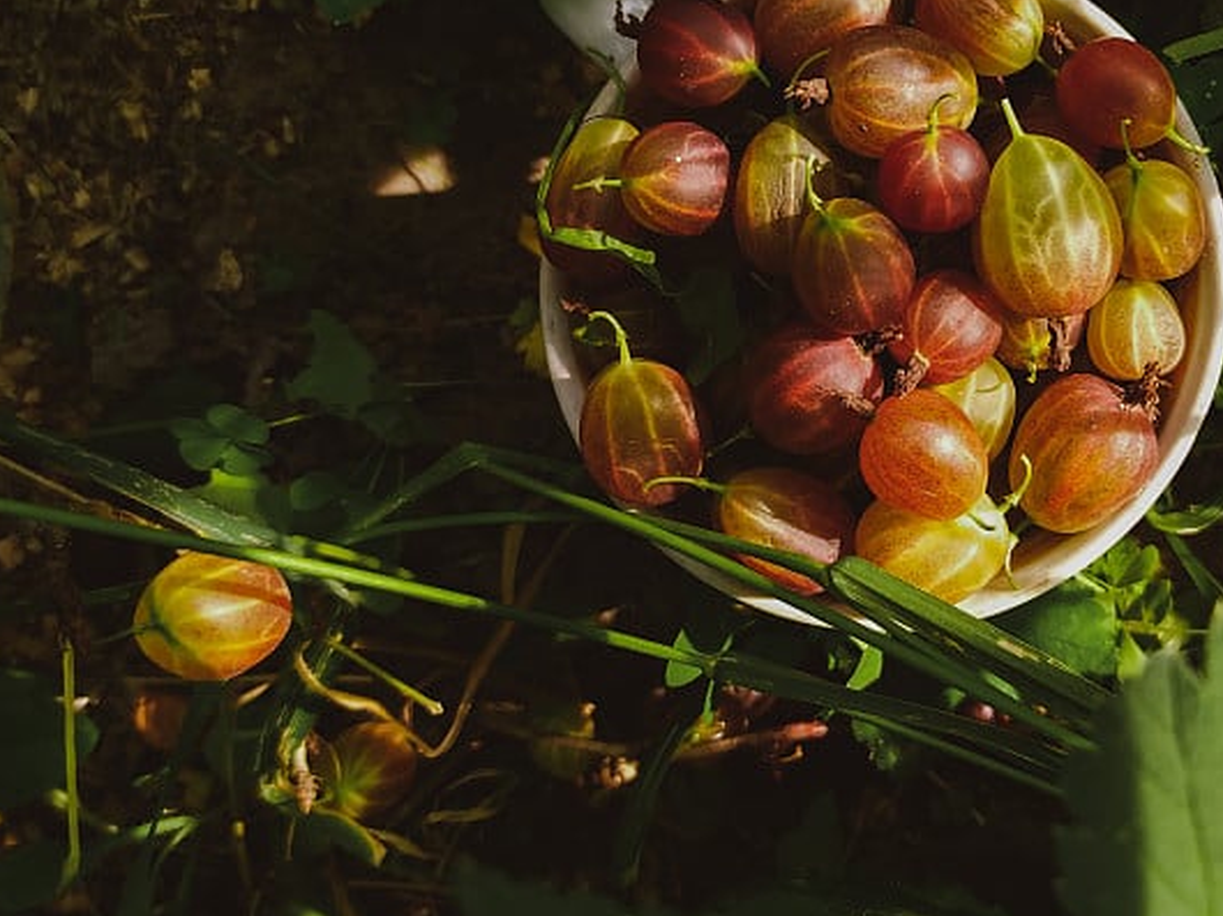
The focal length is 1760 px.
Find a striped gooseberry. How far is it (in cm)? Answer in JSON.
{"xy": [1046, 227], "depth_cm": 21.7}
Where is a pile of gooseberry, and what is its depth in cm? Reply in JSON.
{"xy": [880, 266], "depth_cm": 21.6}
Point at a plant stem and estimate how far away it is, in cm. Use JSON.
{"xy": [70, 769], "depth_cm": 25.1}
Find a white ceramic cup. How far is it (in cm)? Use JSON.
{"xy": [1196, 291], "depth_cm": 23.9}
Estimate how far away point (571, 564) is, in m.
0.287
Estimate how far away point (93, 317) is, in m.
0.294
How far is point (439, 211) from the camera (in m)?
0.297
